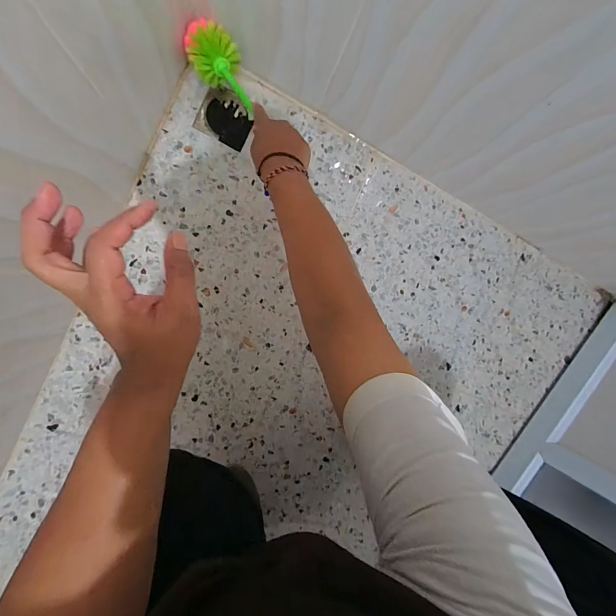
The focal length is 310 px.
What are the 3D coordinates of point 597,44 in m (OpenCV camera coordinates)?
(0.299, -0.273, 0.319)

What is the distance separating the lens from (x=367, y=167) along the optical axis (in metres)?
0.662

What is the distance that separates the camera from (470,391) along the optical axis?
749mm

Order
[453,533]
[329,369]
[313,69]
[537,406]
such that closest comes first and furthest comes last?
[453,533]
[329,369]
[313,69]
[537,406]

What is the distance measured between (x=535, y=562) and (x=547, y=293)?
78.7cm

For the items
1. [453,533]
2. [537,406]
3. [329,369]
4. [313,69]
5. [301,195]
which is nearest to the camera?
[453,533]

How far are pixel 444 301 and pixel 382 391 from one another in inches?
21.11

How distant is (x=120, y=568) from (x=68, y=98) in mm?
454

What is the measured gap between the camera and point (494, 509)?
189 millimetres

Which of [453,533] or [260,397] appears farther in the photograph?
[260,397]

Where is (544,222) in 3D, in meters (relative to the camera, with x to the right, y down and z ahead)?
(0.538, -0.193, 0.700)

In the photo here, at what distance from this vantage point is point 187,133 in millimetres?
588

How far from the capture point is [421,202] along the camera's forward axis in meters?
0.690

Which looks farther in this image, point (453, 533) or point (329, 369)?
point (329, 369)

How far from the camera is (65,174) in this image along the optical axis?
1.241 ft

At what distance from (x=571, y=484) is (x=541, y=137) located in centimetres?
73.1

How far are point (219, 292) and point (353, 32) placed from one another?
46.8 centimetres

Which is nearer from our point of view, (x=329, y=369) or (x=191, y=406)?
(x=329, y=369)

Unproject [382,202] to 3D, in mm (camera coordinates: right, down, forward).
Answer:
(164, -232, 676)

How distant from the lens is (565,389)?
72.8 cm

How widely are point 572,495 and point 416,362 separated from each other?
0.456m

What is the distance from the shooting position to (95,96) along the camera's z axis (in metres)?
0.380

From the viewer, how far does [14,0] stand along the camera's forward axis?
0.824ft
